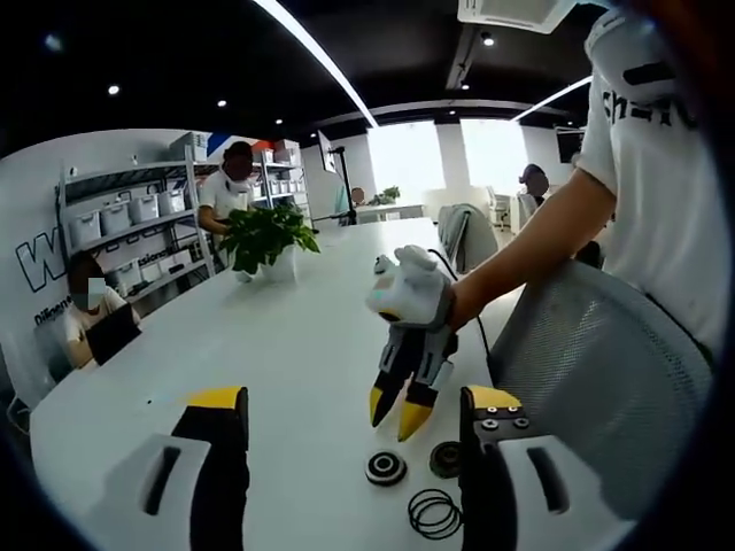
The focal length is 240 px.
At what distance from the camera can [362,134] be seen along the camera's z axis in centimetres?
517.8

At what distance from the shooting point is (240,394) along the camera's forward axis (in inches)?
3.73

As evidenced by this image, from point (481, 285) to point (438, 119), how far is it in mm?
6097

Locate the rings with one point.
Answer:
(434, 513)

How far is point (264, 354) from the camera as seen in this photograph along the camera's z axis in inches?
17.43

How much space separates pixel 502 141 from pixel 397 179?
292.5 cm

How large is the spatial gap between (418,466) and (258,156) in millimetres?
4168

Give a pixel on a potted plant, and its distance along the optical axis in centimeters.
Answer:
[267, 234], 76.5 centimeters

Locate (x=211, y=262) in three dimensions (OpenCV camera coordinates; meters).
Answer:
(-1.597, -0.174, 2.212)

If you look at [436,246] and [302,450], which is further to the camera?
[436,246]

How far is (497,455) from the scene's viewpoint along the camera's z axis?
5.0cm

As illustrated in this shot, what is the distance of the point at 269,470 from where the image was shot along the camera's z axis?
0.664 ft

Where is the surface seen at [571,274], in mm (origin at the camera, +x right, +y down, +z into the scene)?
(258, -5, 217)

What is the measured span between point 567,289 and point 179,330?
90.6 centimetres

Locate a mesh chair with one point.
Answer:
[598,356]

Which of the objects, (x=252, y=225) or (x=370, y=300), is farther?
(x=252, y=225)

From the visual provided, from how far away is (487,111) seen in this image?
4.185 metres

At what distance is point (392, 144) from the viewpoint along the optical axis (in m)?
5.129

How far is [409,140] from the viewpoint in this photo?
5.025m

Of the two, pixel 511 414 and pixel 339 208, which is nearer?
pixel 511 414
